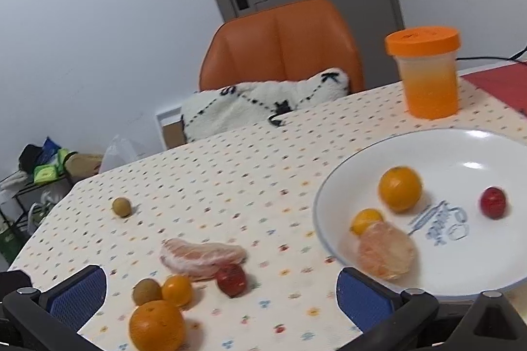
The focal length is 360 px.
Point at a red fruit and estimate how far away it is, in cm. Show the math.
Pixel: (232, 280)
Edge pixels: (227, 265), (235, 296)
Size in the image = sqrt((235 - 227)^2 + (296 - 265)^2) = 32 px
Real size ≈ 2.5 cm
Distance from the camera = focal length * real size / size in the image = 360 * 2.5 / 32 = 28.1 cm
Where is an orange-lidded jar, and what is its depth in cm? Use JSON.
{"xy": [425, 51], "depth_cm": 35.7}
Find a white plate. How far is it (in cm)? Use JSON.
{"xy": [468, 254], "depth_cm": 21.0}
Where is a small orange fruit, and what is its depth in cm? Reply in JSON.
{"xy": [398, 184], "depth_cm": 26.0}
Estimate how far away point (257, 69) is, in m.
1.007
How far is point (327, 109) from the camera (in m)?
0.545
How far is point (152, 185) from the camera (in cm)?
52.3
